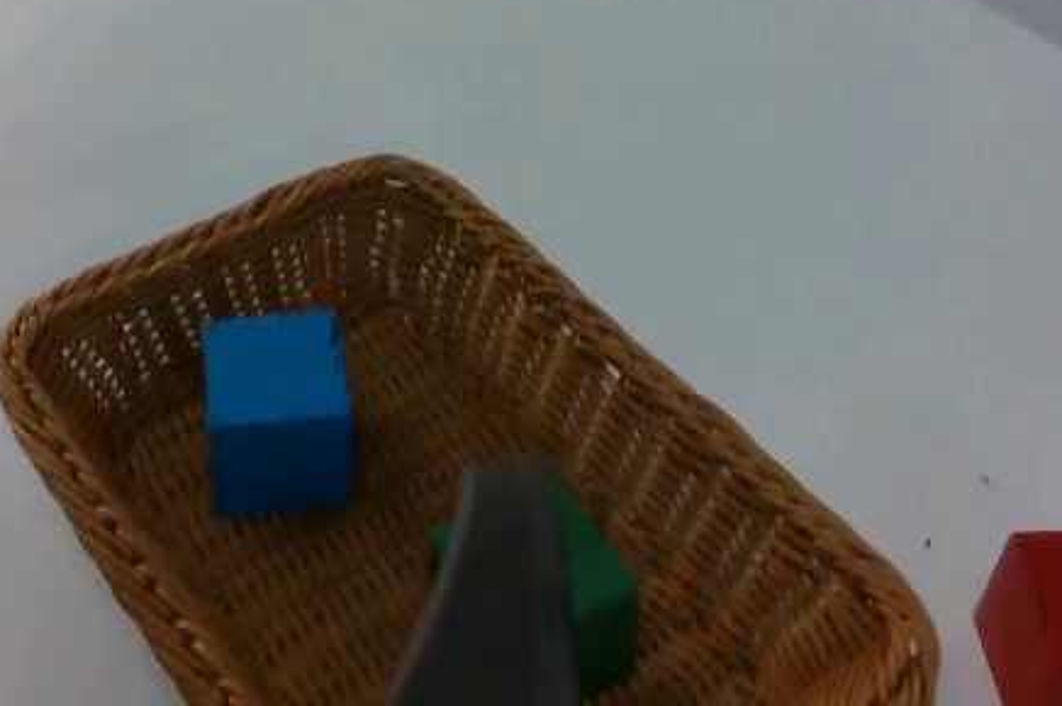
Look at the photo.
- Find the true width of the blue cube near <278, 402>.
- 4.8 centimetres
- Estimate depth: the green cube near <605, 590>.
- 44.8 centimetres
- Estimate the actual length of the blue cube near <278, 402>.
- 6.9 centimetres
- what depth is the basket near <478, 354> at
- 57.7 centimetres
